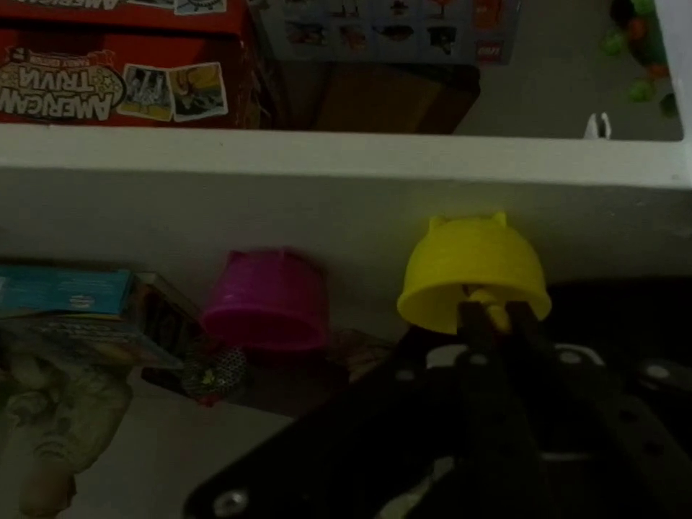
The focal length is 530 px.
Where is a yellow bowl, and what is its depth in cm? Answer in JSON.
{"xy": [471, 252], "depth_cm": 19.1}
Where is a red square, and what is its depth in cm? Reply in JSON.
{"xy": [486, 51], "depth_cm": 41.1}
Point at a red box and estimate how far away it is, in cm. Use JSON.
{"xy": [89, 86], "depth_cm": 38.9}
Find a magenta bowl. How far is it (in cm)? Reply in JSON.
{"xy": [266, 296], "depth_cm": 22.4}
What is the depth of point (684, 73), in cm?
19.7
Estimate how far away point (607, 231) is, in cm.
21.8
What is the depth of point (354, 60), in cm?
42.9
